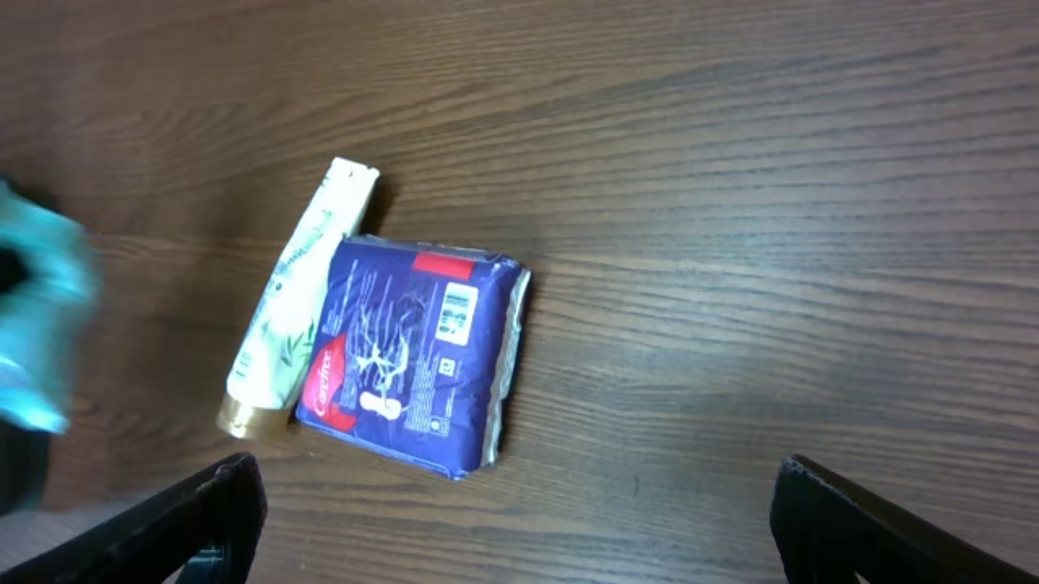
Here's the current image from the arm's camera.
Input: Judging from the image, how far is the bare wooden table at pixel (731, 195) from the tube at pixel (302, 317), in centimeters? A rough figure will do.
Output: 29 centimeters.
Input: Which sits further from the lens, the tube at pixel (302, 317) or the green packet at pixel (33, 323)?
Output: The tube.
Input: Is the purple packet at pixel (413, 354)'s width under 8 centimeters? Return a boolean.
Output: False
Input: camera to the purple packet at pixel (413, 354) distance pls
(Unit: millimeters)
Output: 303 millimeters.
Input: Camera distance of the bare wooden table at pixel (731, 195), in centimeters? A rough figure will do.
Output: 30 centimeters.
